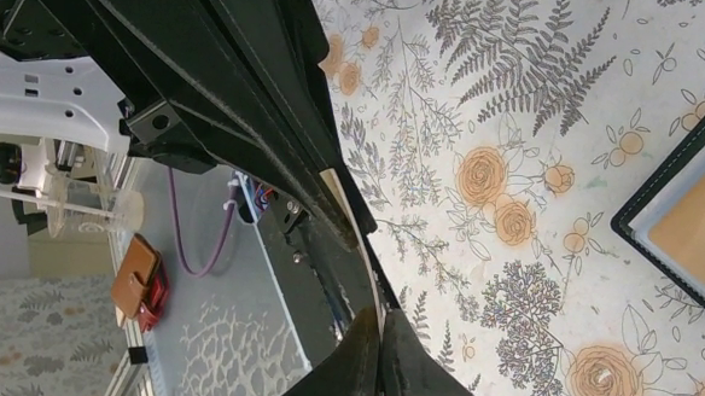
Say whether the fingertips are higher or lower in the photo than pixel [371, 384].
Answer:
Higher
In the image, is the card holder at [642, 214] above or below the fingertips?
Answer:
Above
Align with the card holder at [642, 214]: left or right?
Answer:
Right
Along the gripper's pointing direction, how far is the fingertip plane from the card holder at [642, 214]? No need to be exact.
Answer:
4 in
